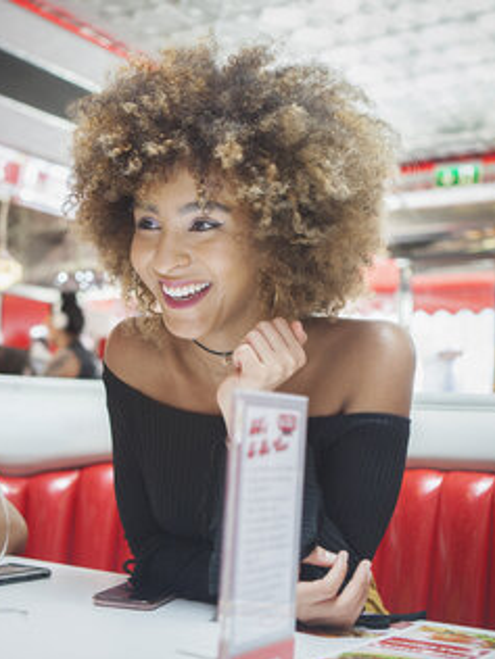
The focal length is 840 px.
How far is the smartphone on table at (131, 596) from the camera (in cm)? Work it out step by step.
Endpoints: (97, 592), (172, 600)
True size ≈ 10.3 cm
Size in pixels = √((172 - 97)² + (600 - 592)²) = 75 px
Depth = focal length × true size / size in pixels = 840 × 10.3 / 75 = 115.4 cm
